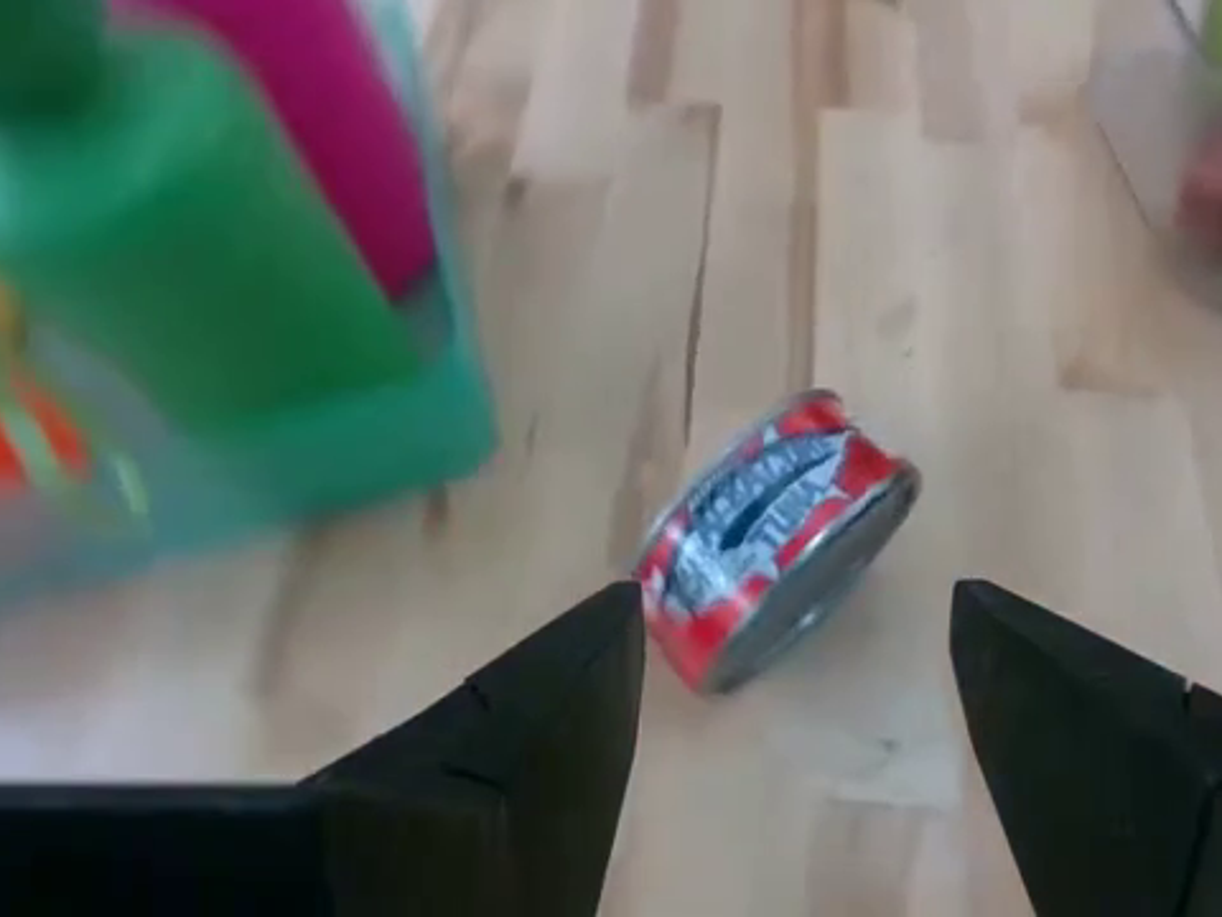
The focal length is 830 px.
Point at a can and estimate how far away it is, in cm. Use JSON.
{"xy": [775, 541], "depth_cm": 18.9}
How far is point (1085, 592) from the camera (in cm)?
26.5
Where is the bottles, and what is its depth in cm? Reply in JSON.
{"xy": [161, 281], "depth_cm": 18.2}
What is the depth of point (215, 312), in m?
0.20
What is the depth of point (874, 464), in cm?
19.9
